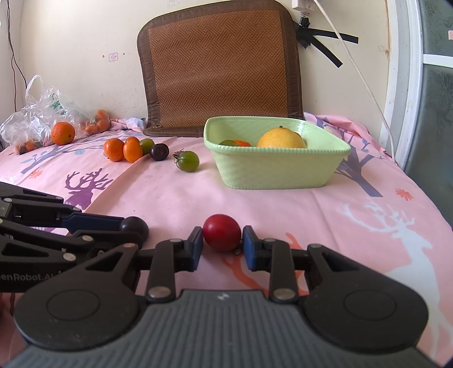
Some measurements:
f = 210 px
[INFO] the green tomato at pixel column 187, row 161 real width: 3 centimetres
